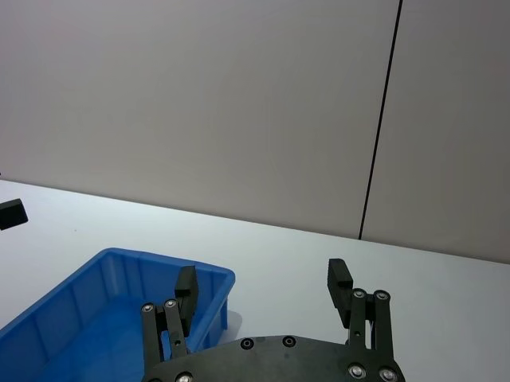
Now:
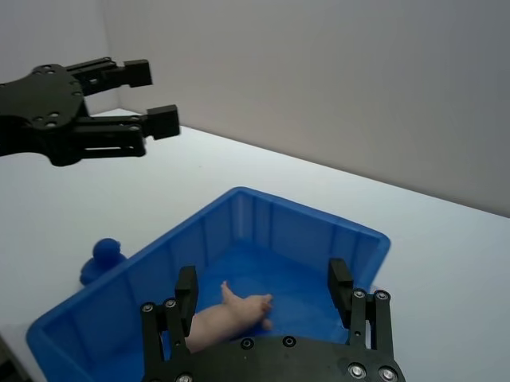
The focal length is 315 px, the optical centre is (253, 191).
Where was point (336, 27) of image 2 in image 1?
[187, 98]
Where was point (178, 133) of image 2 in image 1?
[27, 221]
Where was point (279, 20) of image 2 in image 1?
[138, 91]
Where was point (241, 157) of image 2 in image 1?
[119, 215]
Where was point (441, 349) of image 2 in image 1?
hidden
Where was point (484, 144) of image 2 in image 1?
[310, 183]
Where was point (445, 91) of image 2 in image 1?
[276, 145]
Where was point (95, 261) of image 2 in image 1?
out of view
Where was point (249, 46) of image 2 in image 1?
[114, 113]
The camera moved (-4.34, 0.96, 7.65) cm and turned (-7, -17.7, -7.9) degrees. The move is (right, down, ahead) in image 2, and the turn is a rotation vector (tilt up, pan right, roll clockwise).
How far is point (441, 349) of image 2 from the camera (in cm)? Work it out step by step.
In image 1: hidden, so can't triangulate
Depth by eye ≈ 27.0 cm
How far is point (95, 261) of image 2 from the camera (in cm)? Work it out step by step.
In image 1: out of view, so can't triangulate
Depth by eye ≈ 32.4 cm
